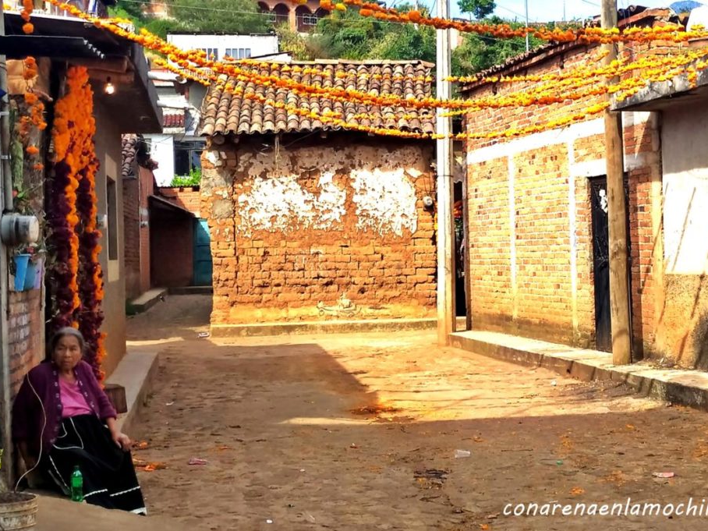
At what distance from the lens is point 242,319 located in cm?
1761

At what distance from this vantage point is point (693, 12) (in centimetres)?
1095

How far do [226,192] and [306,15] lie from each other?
51893 millimetres

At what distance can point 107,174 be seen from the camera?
11.2 m

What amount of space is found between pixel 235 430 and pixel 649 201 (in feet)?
17.7

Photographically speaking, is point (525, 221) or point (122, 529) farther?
point (525, 221)

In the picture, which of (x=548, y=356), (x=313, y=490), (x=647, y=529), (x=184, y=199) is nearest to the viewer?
(x=647, y=529)

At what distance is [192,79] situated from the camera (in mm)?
8830

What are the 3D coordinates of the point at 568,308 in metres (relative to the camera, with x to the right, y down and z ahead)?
(2.82, 0.56, 13.02)

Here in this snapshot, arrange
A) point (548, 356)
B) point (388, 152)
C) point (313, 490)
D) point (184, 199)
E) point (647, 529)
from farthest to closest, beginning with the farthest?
point (184, 199) > point (388, 152) > point (548, 356) > point (313, 490) > point (647, 529)

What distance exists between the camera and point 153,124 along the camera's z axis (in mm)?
11830

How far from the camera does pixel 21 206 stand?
6175 millimetres

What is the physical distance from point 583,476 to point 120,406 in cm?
399

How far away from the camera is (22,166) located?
20.8 feet

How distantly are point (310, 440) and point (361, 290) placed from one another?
953cm

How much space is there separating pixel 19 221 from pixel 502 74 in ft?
33.4

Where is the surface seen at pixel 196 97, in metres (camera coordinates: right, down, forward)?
(-5.55, -5.95, 34.70)

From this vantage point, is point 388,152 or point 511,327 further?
point 388,152

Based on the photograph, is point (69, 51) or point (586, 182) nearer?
point (69, 51)

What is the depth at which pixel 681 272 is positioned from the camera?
10588 millimetres

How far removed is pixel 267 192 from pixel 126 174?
20.9ft

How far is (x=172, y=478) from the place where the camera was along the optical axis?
694 centimetres

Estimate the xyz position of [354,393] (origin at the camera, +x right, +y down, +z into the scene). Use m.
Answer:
(0.00, 1.45, 11.20)
